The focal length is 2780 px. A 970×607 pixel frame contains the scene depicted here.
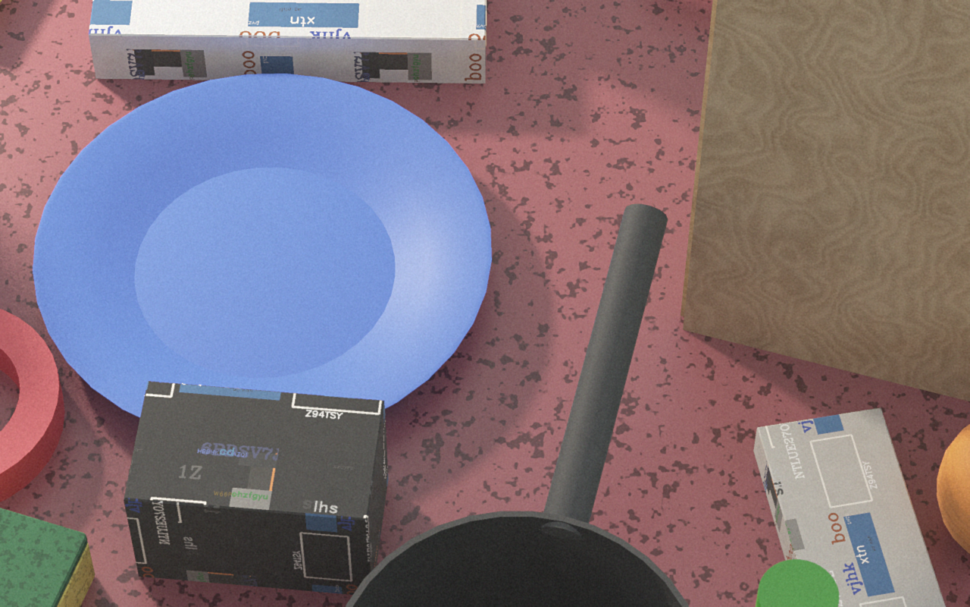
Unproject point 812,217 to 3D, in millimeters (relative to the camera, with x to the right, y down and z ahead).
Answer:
(160, -42, 1352)

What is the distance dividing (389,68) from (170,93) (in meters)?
0.12

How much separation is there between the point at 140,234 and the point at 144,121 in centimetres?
6.8

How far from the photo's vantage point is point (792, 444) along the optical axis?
1391mm

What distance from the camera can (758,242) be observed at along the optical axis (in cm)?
138.1

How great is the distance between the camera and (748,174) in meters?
1.34

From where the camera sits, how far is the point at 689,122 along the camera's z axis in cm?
154.1

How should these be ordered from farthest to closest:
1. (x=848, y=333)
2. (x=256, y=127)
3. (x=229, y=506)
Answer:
1. (x=256, y=127)
2. (x=848, y=333)
3. (x=229, y=506)

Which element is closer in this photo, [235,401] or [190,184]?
[235,401]

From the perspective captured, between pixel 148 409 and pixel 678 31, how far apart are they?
41.6 cm

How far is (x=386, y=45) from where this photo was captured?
5.024ft

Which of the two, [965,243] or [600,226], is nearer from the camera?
[965,243]

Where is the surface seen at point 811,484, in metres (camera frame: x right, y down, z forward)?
(0.162, 0.090, 1.377)

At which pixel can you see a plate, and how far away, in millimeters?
(263, 244), 1486 millimeters

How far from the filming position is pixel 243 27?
1.53 meters

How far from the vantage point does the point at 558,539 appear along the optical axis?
4.246ft

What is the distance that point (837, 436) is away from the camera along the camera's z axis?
4.571ft

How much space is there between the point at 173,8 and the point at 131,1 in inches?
0.97
